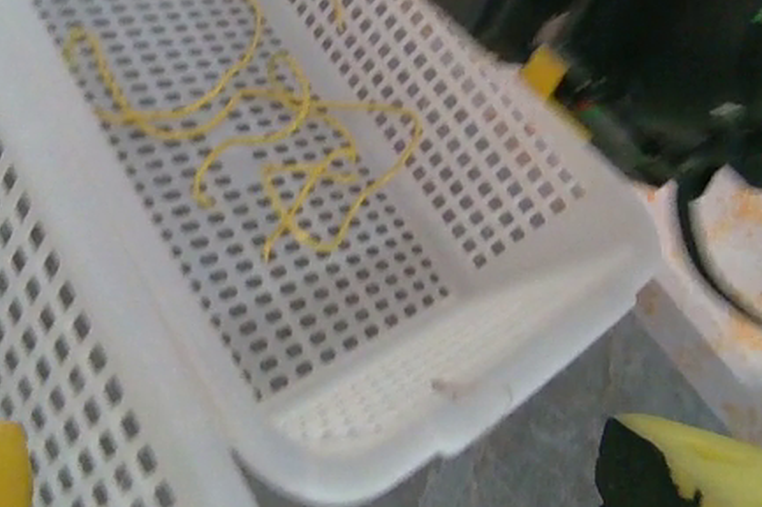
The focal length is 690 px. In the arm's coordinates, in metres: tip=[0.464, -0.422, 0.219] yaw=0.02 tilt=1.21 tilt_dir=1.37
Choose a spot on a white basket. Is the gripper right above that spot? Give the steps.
White basket: pixel (354, 363)
Going straight down, the gripper lands: below the image
Gap right in the image ~ 0.121 m
Gap up in the image ~ 0.122 m
Image right, in the arm's axes = (cos(yaw), sin(yaw)) = (cos(0.02), sin(0.02)) = (1.000, 0.020)
Image up, in the arm's axes = (-sin(yaw), cos(yaw)) = (-0.020, 1.000)
Move = gap right * image right + gap up * image up = 0.121 * (1.000, 0.020) + 0.122 * (-0.020, 1.000) = (0.119, 0.124) m
Target = tip + move = (0.464, -0.422) + (0.119, 0.124) = (0.583, -0.298) m
Distance to move = sqrt(0.119**2 + 0.124**2) = 0.172 m
Lined up (within 0.02 m)? 0.172 >= 0.02, so no
